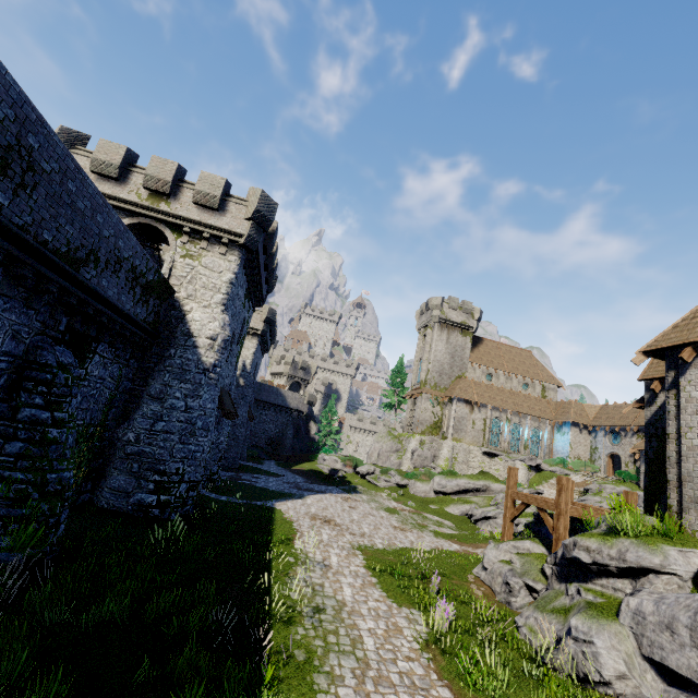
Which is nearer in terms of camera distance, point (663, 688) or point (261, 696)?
point (261, 696)

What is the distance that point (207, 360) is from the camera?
17.3 meters

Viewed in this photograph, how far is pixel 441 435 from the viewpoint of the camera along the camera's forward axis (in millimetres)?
46875

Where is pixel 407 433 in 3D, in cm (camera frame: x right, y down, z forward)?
(846, 1225, 5059)

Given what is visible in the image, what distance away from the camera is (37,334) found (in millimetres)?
9930

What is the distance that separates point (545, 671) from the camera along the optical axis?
26.8 ft

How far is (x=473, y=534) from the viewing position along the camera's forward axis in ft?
79.9

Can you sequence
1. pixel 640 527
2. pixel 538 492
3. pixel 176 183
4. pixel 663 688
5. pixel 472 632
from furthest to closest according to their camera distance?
pixel 538 492, pixel 176 183, pixel 472 632, pixel 640 527, pixel 663 688

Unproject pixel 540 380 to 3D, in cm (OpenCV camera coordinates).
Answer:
(2859, 464, 5212)

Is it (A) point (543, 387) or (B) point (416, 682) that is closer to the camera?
(B) point (416, 682)

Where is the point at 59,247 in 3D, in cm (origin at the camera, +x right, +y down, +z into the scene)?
(-764, -269, 920)

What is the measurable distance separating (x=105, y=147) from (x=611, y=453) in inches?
2176

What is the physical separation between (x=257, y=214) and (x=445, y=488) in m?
29.2

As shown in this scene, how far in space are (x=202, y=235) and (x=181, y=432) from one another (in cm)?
1040

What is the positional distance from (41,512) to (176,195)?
51.1ft

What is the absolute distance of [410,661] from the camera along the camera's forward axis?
834 cm

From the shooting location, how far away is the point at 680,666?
7098 mm

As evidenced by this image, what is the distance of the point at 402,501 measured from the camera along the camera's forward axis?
32.6 metres

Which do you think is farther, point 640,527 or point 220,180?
point 220,180

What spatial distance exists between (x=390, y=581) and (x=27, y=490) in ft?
38.3

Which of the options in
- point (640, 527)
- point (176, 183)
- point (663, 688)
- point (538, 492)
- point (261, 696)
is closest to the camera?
point (261, 696)

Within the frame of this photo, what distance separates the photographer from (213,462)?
78.6 feet

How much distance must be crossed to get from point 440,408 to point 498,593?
35726 mm
